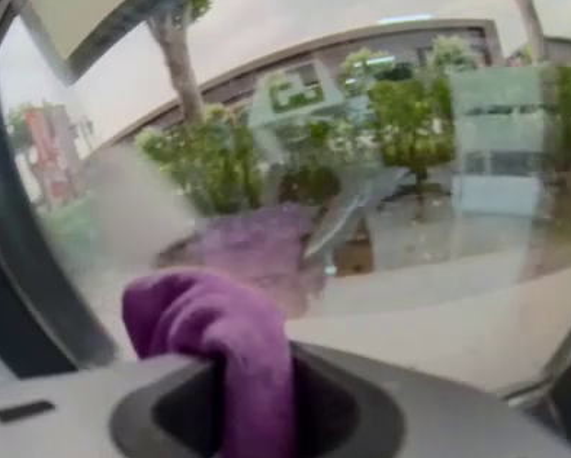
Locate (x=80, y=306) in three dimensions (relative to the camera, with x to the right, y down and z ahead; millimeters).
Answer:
(-541, 205, 417)

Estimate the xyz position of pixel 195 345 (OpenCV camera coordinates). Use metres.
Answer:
(-0.038, 0.051, 0.083)

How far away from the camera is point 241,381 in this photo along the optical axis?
7.7 cm

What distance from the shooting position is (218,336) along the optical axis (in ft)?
0.264

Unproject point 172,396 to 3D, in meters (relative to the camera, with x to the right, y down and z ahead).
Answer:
(-0.035, 0.054, 0.054)

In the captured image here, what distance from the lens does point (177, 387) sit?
0.057 metres

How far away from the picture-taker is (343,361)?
8.0cm

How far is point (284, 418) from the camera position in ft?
0.256

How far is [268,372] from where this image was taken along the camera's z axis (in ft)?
0.271

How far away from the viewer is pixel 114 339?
49.7 centimetres

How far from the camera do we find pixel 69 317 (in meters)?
0.367

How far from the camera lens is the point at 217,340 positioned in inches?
3.14
